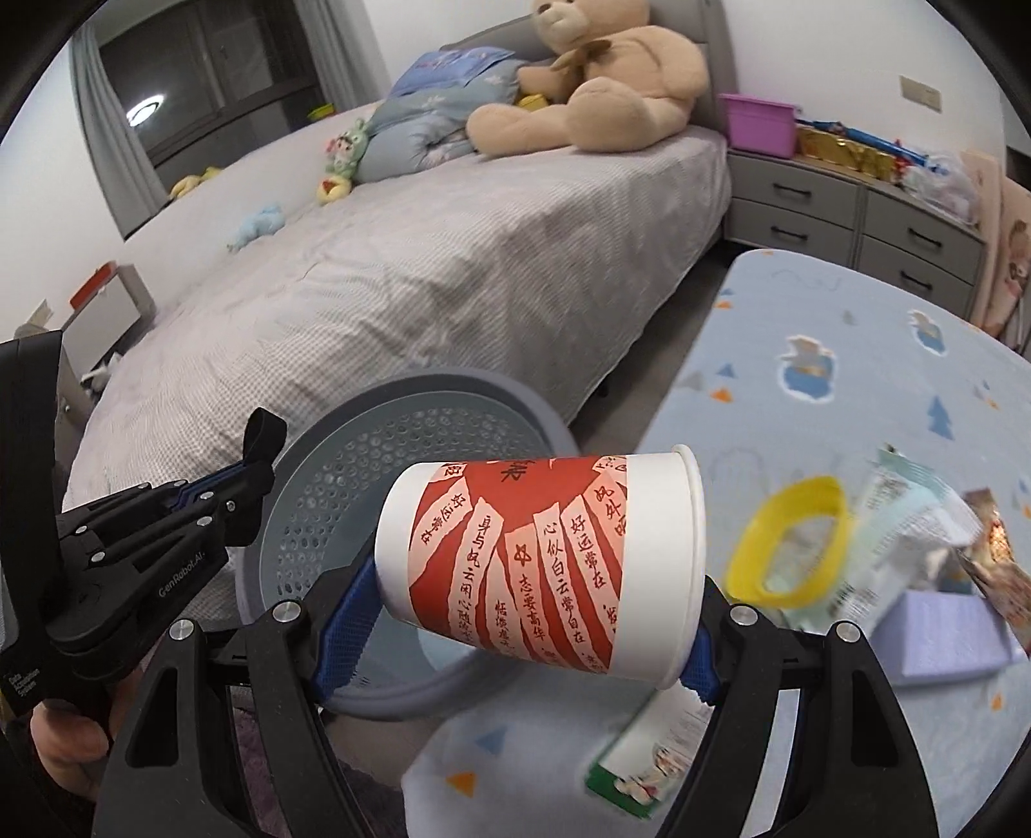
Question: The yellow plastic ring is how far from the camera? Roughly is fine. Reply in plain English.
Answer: The yellow plastic ring sits about 18cm away.

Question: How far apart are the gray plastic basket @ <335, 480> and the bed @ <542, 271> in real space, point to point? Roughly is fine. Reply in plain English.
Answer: Best guess: 40cm.

